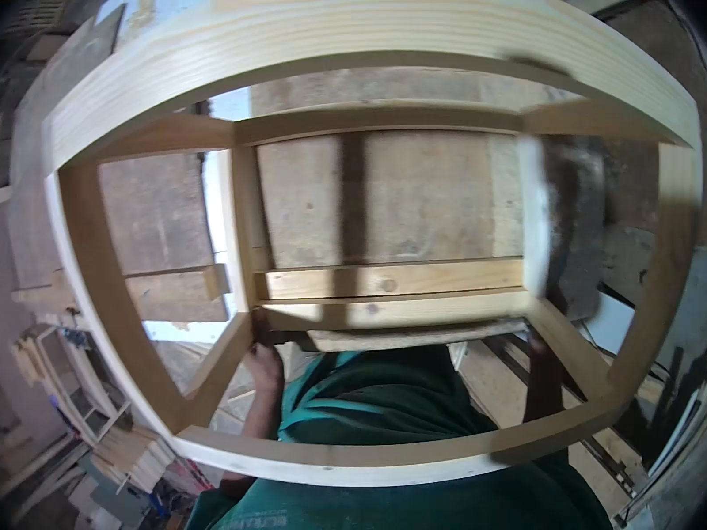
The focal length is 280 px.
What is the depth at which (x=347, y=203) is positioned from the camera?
0.357m

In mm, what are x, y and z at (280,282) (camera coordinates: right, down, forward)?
(-101, 24, 373)

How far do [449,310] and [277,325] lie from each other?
0.786 ft

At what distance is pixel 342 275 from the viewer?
36.2 cm

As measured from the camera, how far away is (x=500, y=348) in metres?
0.951

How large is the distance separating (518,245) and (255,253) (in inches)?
15.11

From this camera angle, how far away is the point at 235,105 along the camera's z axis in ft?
1.037

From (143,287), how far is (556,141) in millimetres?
706

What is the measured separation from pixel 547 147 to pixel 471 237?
0.195 m

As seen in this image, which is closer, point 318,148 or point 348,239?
point 318,148

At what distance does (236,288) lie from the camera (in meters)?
0.338

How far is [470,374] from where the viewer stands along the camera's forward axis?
3.747 feet

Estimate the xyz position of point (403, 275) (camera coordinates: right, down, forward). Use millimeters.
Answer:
(67, 14, 361)

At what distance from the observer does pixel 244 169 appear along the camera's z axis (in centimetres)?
34.0

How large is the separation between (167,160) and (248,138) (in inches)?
5.89

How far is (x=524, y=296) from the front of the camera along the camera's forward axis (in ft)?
1.114

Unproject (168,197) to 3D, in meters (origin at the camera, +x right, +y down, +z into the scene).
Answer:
(-0.288, -0.107, 0.349)

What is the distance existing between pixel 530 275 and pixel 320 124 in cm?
35.0

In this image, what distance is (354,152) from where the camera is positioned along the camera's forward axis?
33.5cm
